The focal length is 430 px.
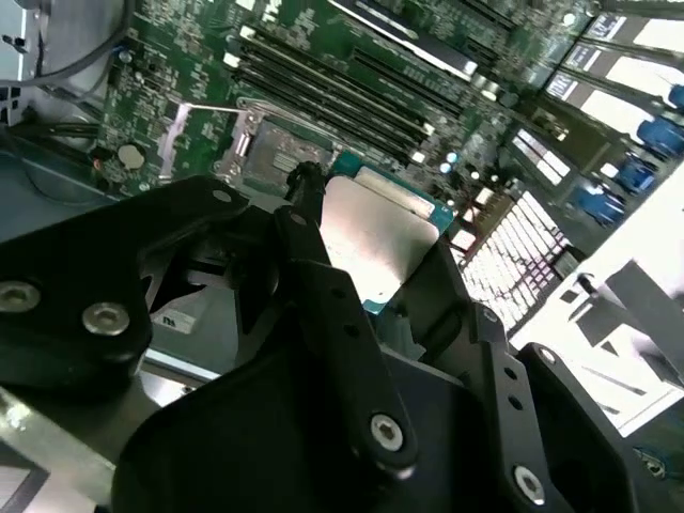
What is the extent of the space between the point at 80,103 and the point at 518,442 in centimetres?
38.6

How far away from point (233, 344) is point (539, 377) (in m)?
0.23

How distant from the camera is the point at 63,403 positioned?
6.0 centimetres

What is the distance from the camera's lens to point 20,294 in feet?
0.20

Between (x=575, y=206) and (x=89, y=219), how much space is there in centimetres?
23.1

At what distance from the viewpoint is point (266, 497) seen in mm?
56

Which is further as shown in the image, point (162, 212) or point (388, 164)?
point (388, 164)

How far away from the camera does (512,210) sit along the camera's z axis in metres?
0.31

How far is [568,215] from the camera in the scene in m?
0.24

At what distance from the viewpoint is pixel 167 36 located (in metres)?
0.29

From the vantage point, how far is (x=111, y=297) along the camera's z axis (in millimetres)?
68

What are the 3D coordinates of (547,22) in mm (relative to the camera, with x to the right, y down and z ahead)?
(140, -155, 282)

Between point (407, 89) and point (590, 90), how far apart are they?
133 millimetres

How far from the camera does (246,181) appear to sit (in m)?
0.35

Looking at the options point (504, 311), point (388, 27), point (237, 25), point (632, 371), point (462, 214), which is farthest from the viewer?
point (632, 371)

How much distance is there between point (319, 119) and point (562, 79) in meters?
0.18

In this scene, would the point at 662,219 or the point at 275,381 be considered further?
the point at 662,219

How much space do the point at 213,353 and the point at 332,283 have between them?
8.44 inches

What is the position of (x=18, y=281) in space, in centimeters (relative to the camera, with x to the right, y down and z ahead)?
(-4.8, 0.4, 6.2)

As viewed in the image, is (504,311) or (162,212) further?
(504,311)

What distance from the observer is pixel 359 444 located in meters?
0.06

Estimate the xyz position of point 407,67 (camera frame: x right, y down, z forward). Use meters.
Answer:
(0.047, -0.131, 0.299)

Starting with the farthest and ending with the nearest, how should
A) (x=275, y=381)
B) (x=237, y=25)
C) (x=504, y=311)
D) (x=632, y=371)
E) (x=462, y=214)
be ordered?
(x=632, y=371) → (x=462, y=214) → (x=237, y=25) → (x=504, y=311) → (x=275, y=381)
